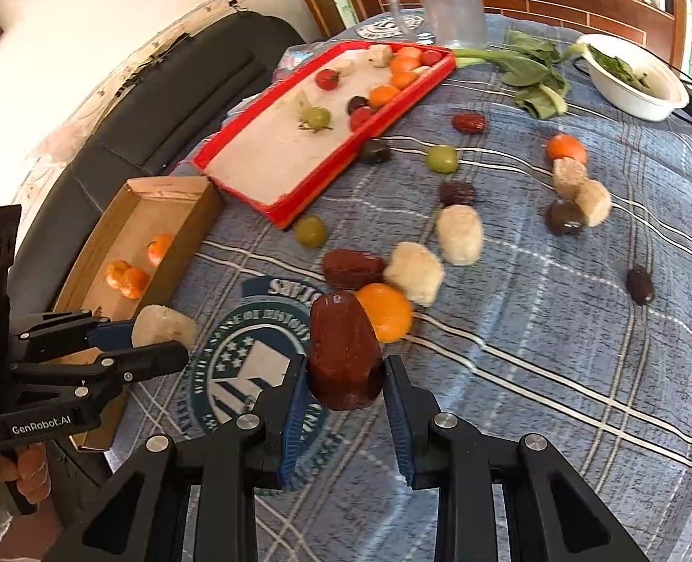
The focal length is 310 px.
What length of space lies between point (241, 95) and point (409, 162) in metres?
1.014

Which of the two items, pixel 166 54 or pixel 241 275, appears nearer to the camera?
pixel 241 275

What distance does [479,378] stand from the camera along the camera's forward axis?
154 mm

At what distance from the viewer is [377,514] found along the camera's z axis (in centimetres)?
12.9

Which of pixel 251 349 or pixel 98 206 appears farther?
pixel 98 206

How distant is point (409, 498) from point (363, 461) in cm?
3.4

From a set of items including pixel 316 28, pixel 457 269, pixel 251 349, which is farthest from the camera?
pixel 316 28

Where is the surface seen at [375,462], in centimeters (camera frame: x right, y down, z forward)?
(1.7, 10.0, 14.7)

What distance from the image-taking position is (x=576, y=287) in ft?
0.505

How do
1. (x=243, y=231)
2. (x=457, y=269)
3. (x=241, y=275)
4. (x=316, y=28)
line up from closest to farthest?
(x=457, y=269) → (x=241, y=275) → (x=243, y=231) → (x=316, y=28)

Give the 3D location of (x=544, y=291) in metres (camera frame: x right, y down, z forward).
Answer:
(0.123, 0.006, 0.161)

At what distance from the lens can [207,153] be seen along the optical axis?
0.344 meters

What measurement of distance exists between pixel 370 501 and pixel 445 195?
7.96 inches

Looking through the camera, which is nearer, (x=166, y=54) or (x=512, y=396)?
(x=512, y=396)

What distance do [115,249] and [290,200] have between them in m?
0.295

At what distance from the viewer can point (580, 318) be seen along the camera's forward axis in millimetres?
145

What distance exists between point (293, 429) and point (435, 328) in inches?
4.55

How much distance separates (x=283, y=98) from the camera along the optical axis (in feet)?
1.211

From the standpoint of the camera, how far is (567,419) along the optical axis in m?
0.124

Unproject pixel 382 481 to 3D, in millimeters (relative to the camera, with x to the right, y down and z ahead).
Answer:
(20, 108, 140)

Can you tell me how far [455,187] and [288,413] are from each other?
0.187 m

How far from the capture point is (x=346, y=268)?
0.622 ft

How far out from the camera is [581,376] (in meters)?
0.131
